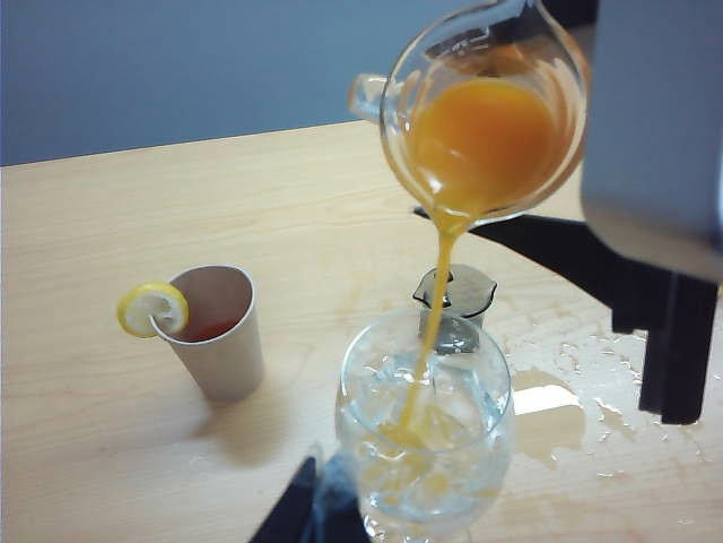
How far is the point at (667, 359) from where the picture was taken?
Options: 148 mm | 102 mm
148 mm
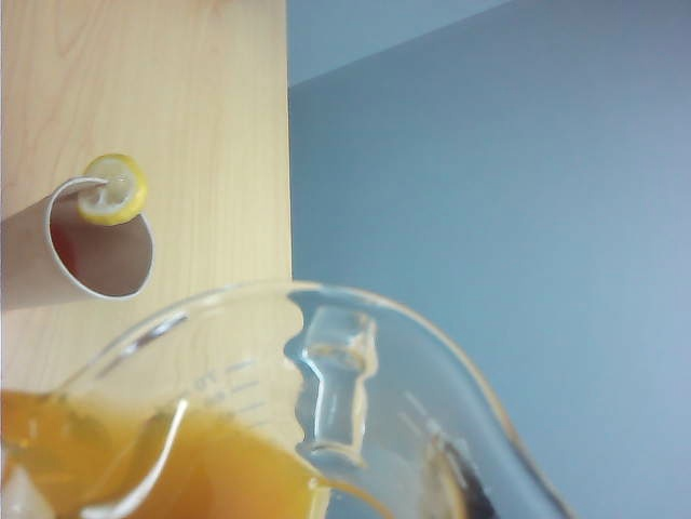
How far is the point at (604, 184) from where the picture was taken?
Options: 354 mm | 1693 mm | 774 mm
1693 mm
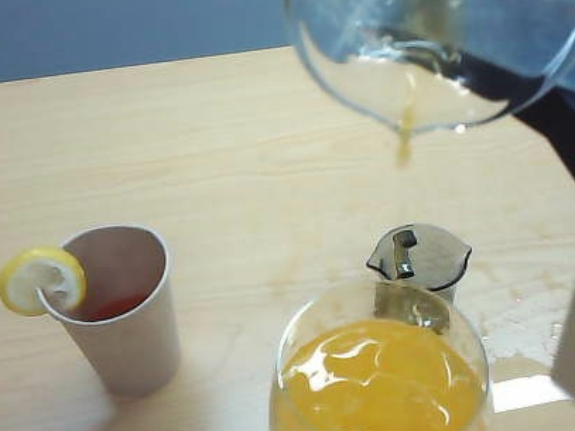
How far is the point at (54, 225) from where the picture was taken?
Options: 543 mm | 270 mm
543 mm
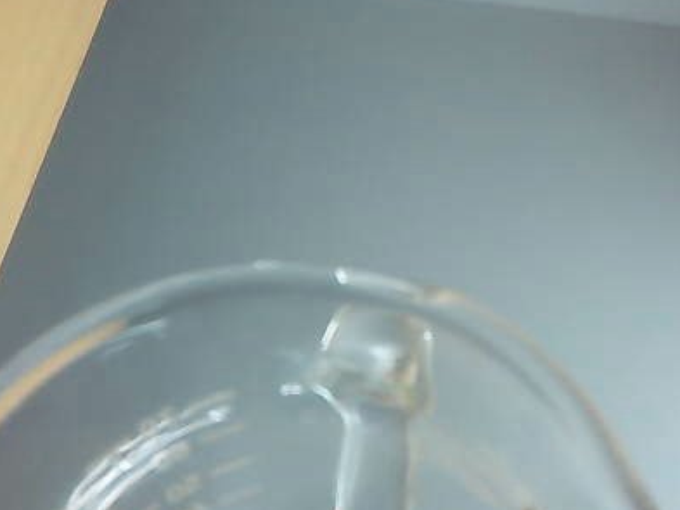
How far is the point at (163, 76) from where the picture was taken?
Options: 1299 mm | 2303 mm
2303 mm
